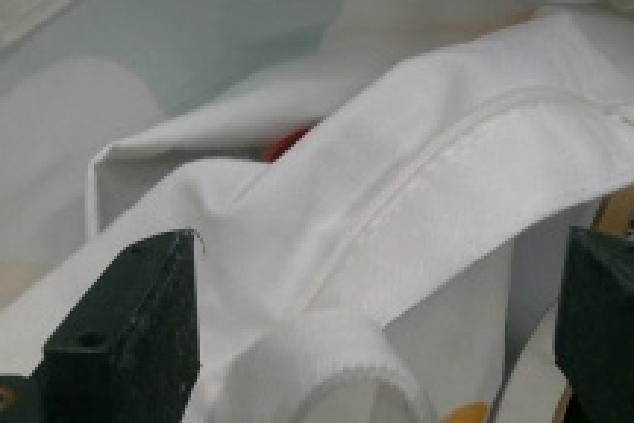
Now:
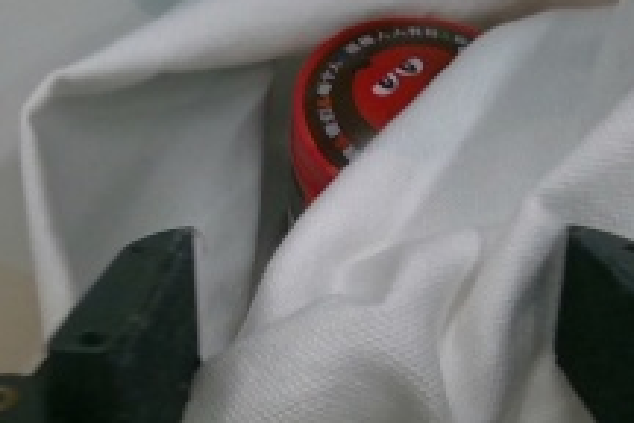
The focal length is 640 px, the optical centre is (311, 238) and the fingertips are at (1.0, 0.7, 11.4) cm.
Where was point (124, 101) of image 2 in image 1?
[150, 166]
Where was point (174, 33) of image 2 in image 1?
[185, 124]
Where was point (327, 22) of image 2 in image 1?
[283, 125]
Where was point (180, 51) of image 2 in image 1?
[188, 135]
